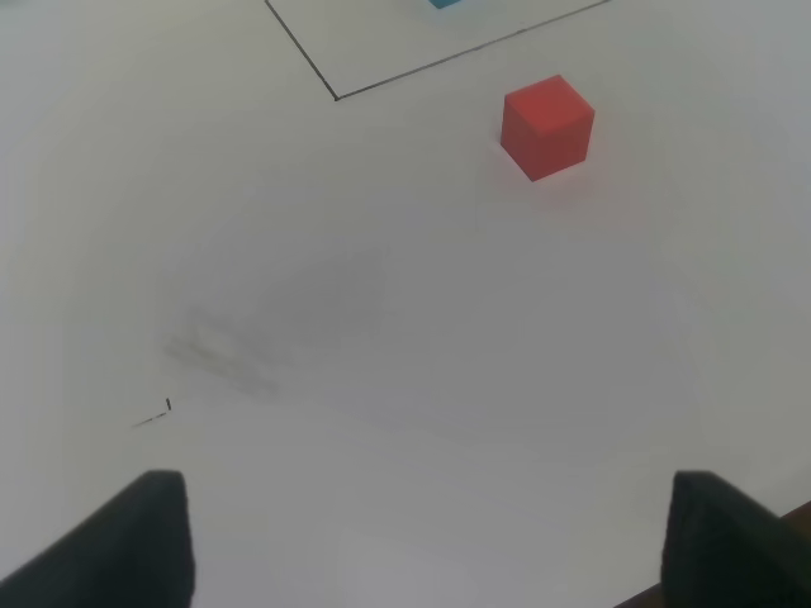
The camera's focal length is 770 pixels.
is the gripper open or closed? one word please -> open
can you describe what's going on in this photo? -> a wrist camera looks down at a mostly empty white surface, with two dark, blurry gripper fingers at the bottom corners. a red cube sits near the upper right, and part of a blue object is cut off at the top edge. there are thin black lines near the top and a small black mark on the left.
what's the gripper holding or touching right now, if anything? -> it doesn't look like it's holding or touching anything.
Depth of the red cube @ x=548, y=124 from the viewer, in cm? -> 44.7
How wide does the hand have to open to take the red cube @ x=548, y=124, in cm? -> 5.9
